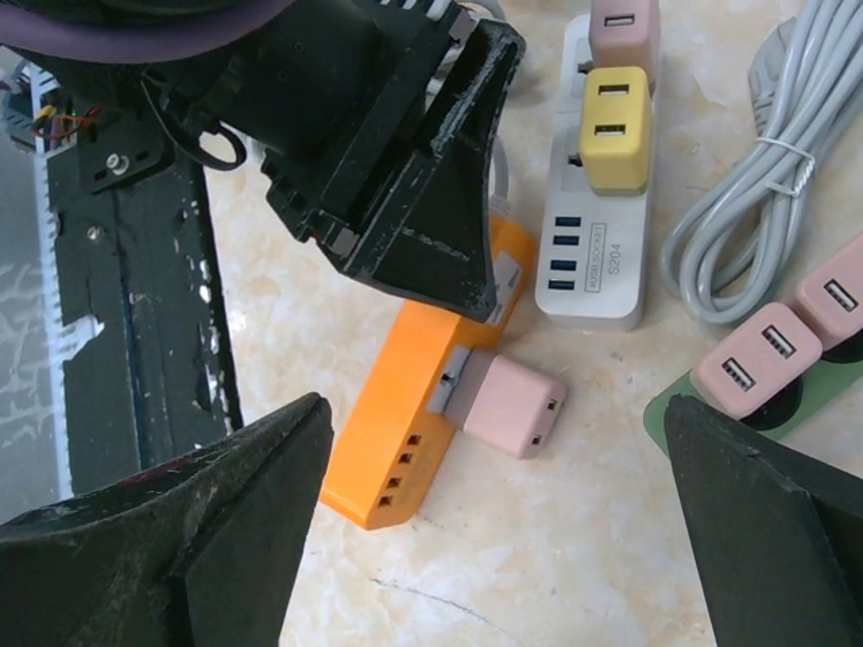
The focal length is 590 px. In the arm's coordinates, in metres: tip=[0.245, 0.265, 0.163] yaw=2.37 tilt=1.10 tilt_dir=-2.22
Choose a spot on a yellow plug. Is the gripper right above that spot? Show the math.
Yellow plug: pixel (618, 97)
Going straight down, the gripper lands at: (576, 432)
Gap right in the picture ≈ 0.030 m
Gap up in the picture ≈ 0.130 m
Picture right, in the arm's axes = (cos(yaw), sin(yaw)) = (cos(2.37), sin(2.37)) = (-0.717, 0.697)
Picture up, in the arm's axes = (-sin(yaw), cos(yaw)) = (-0.697, -0.717)
Move = gap right × picture right + gap up × picture up = 0.030 × (-0.717, 0.697) + 0.130 × (-0.697, -0.717) = (-0.112, -0.072) m
Target = tip + move = (0.245, 0.265) + (-0.112, -0.072) = (0.133, 0.193) m
Length of the move = √((-0.112)² + (-0.072)²) = 0.133 m
Lined up (within 0.02 m)? 0.133 ≥ 0.02, so no
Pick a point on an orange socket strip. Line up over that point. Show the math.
Orange socket strip: pixel (395, 438)
Going straight down, the gripper lands at: (576, 432)
Gap right in the picture ≈ -0.075 m
Gap up in the picture ≈ -0.005 m
Picture right, in the arm's axes = (cos(yaw), sin(yaw)) = (cos(2.37), sin(2.37)) = (-0.717, 0.697)
Picture up, in the arm's axes = (-sin(yaw), cos(yaw)) = (-0.697, -0.717)
Move = gap right × picture right + gap up × picture up = -0.075 × (-0.717, 0.697) + (-0.005) × (-0.697, -0.717) = (0.057, -0.049) m
Target = tip + move = (0.245, 0.265) + (0.057, -0.049) = (0.302, 0.216) m
Length of the move = √(0.057² + (-0.049)²) = 0.075 m
Lined up before moving (within 0.02 m)? 0.075 ≥ 0.02, so no
